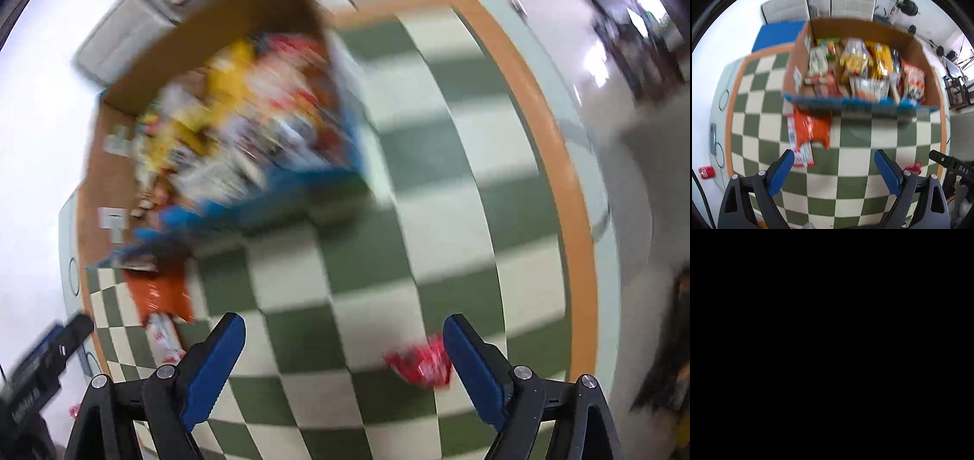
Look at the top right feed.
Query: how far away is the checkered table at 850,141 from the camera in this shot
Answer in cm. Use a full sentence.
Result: From where the picture was taken, the checkered table at 850,141 is about 24.6 cm away.
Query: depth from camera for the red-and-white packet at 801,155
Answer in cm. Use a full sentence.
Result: The estimated depth of the red-and-white packet at 801,155 from the camera is 24.0 cm.
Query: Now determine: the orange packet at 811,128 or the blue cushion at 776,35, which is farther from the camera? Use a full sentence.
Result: Ranking the orange packet at 811,128 and the blue cushion at 776,35 by depth, the farther comes out as the blue cushion.
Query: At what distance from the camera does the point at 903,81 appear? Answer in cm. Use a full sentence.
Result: In camera coordinates, the point at 903,81 has a depth of 20.6 cm.
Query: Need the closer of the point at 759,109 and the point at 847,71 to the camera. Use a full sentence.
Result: Comparing the point at 759,109 with the point at 847,71, the nearer to the camera is the point at 847,71.
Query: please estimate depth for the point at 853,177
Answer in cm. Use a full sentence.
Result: The distance between the lens and the point at 853,177 is 23.2 cm.
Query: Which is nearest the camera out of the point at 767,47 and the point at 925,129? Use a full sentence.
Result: The point at 767,47 and the point at 925,129 differ in depth, and the closer of them is the point at 925,129.
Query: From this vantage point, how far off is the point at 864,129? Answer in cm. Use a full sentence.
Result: The camera is separated from the point at 864,129 by 25.0 cm.
